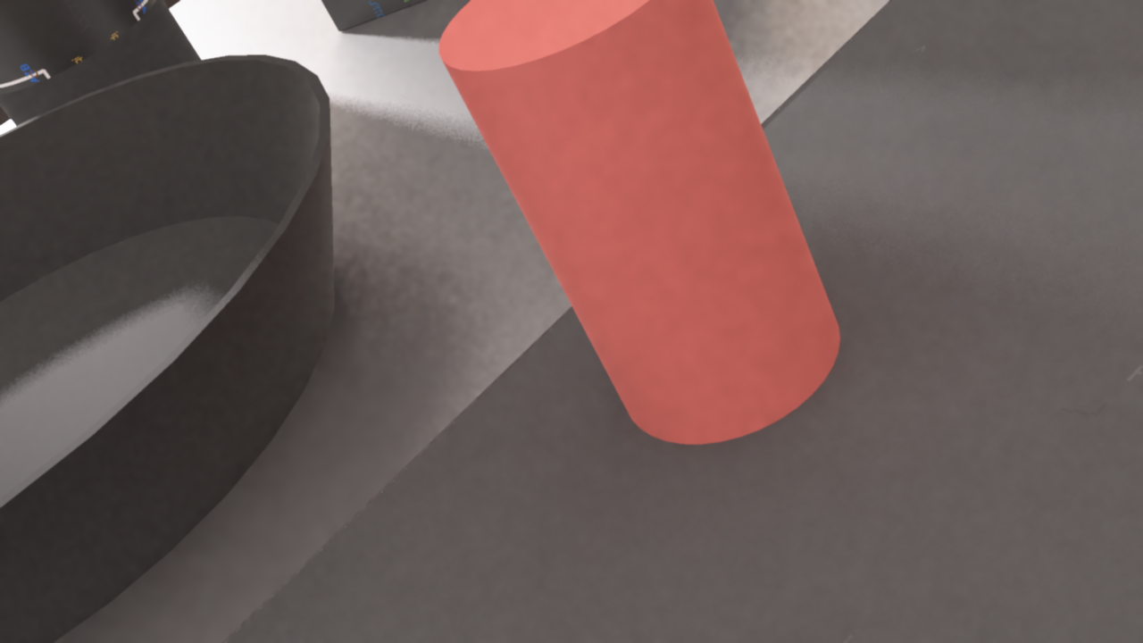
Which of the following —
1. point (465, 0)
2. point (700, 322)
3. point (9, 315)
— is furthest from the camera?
point (465, 0)

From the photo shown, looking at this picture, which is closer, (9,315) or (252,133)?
(252,133)

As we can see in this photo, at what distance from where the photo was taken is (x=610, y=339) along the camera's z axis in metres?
0.235

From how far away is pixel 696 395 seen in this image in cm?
23.5

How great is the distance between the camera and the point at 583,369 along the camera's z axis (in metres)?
0.277

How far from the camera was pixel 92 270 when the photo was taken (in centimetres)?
42.1

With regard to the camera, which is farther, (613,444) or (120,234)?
(120,234)

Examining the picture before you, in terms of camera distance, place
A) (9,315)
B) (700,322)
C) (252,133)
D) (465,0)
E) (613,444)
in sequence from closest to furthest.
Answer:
(700,322) → (613,444) → (252,133) → (9,315) → (465,0)

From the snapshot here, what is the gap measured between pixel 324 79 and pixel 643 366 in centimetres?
28.6

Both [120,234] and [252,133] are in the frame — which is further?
[120,234]

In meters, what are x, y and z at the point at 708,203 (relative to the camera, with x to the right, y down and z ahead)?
(0.023, -0.019, 0.214)

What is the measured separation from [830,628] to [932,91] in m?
0.153

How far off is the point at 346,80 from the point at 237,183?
0.279 ft

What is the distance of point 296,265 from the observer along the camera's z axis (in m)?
0.293

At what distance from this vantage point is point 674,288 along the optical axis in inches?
8.70

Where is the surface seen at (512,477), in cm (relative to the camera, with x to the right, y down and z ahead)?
(-1.2, 3.1, 25.9)

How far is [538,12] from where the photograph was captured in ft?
0.693

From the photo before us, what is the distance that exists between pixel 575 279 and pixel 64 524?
113 mm

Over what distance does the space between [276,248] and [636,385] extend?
8.9 centimetres

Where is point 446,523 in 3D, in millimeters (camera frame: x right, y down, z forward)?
(-25, 40, 256)

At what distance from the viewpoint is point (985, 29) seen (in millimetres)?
316

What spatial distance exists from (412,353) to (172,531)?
0.221 ft

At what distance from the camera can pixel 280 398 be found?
0.303 m
